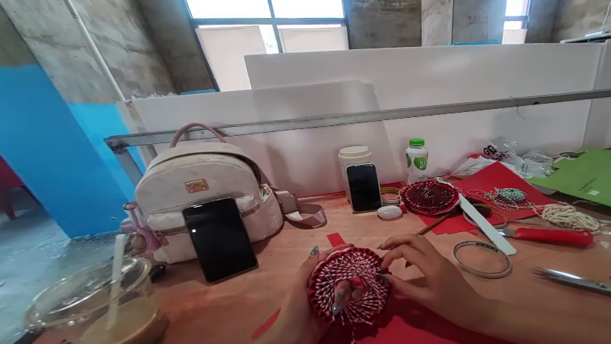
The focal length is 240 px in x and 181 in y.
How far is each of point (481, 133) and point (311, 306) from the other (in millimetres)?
737

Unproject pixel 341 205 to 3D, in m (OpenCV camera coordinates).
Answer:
(0.098, 0.115, 0.630)

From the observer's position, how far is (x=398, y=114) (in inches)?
21.38

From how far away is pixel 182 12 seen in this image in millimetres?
2821

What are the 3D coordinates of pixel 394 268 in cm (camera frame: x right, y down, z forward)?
(14.8, 20.8, 38.5)

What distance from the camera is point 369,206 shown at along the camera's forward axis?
0.57m

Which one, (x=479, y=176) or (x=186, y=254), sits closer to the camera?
(x=186, y=254)

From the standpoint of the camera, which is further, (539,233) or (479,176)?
(479,176)

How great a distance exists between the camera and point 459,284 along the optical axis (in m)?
0.25

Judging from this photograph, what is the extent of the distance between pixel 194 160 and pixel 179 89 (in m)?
4.00

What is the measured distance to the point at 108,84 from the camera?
85.17 inches

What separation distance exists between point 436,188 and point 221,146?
1.613 ft

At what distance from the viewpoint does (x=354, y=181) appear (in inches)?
23.24

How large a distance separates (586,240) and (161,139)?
895mm

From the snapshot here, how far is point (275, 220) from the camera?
554 mm

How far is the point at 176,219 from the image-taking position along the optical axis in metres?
0.46

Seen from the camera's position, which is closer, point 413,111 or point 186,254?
point 186,254

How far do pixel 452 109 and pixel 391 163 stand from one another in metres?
0.27

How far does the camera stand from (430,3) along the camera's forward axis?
1707mm

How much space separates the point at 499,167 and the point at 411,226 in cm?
35.1

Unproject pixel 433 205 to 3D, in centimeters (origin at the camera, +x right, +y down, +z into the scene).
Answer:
(28.9, 10.2, 49.7)
